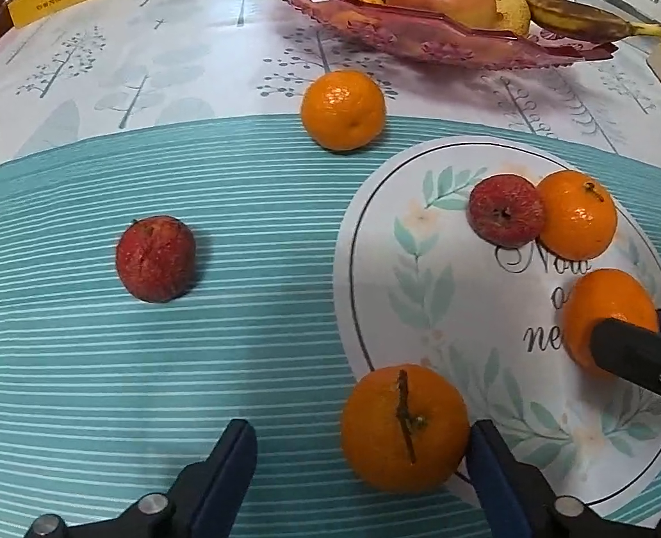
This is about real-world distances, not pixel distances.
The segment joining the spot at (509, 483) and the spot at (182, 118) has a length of 22.9 centimeters.
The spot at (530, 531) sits 5.7 centimeters from the camera.
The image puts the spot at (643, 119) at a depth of 27.5 centimeters.
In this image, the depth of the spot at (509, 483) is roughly 7.3 centimeters.
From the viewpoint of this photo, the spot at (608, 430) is 12.8 centimeters away.
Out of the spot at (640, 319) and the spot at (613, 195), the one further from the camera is the spot at (613, 195).
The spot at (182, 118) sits 20.6 centimeters from the camera.
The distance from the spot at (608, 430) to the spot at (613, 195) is 15.4 centimeters.
